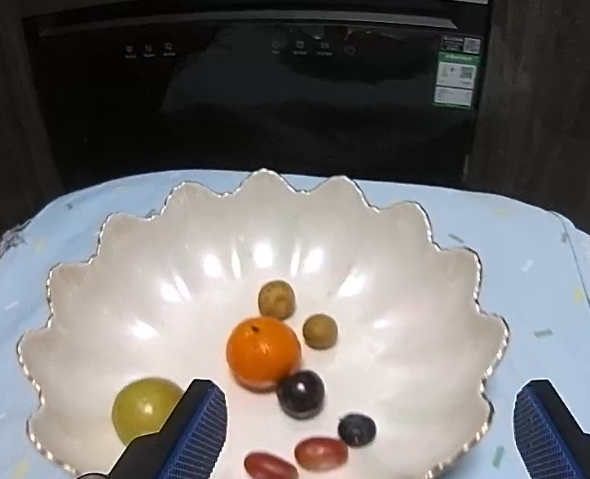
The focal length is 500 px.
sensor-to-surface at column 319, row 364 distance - 32 cm
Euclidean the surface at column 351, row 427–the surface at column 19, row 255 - 34 cm
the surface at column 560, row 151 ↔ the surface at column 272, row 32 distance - 36 cm
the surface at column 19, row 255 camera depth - 42 cm
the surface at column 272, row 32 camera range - 52 cm
